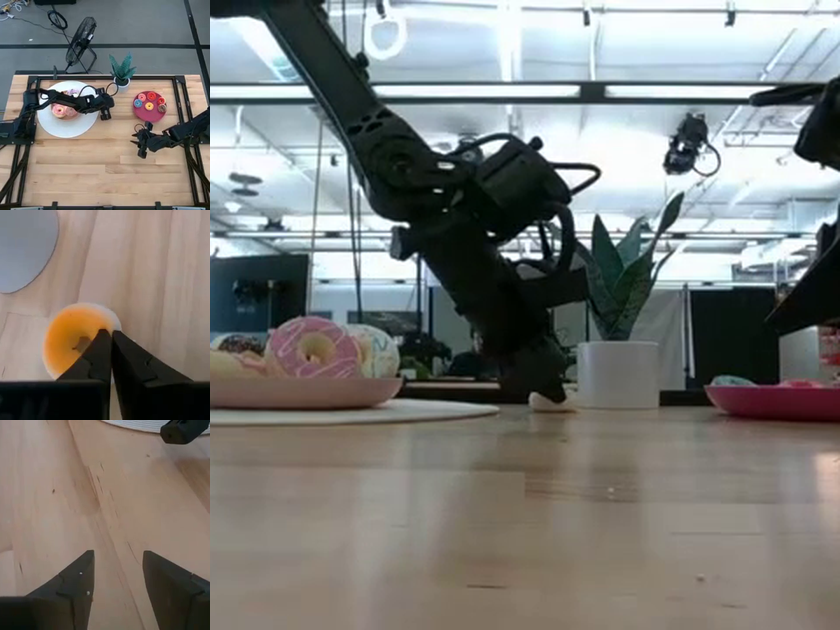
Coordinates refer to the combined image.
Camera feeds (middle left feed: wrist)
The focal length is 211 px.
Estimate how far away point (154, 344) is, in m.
0.11
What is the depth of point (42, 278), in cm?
15.7
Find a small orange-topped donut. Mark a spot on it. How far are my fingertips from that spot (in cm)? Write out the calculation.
Where the fingertips would meet: pixel (111, 342), depth ≈ 11.0 cm
Small orange-topped donut: pixel (67, 339), depth ≈ 12.1 cm
Forward = object depth − fingertip depth = 12.1 − 11.0 = 1.1 cm
Right of the fingertips ≈ -2.4 cm
Down from the fingertips ≈ 0.0 cm
Distance = √(forward² + right² + down²) = √(1.1² + (-2.4)² + 0.0²) = 2.6 cm
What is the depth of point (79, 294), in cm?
13.7
